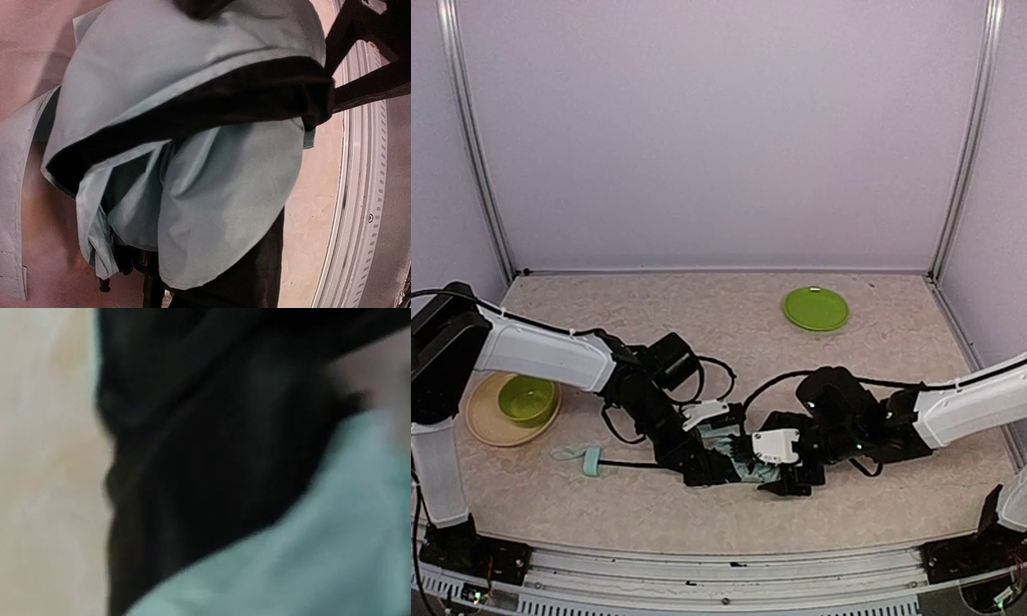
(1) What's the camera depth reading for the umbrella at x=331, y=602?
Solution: 9.7 cm
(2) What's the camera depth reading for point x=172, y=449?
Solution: 10.7 cm
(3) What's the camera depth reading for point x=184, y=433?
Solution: 10.7 cm
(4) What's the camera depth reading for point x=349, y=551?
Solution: 10.2 cm
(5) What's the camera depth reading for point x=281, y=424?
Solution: 10.4 cm
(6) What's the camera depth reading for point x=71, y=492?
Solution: 14.4 cm
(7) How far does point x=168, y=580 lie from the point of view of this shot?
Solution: 9.9 cm
